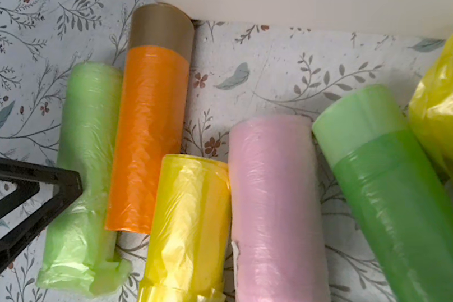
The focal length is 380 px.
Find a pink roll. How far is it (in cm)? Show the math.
Location: (280, 253)
Edge pixels: (234, 262), (325, 252)
Size in pixels = sqrt((325 - 234)^2 + (262 - 252)^2) = 92 px
Physical size: about 4.8 cm
Depth = focal length * physical size / size in pixels = 380 * 4.8 / 92 = 19.8 cm
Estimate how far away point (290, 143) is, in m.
0.196
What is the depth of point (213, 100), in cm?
27.5
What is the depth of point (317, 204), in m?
0.200
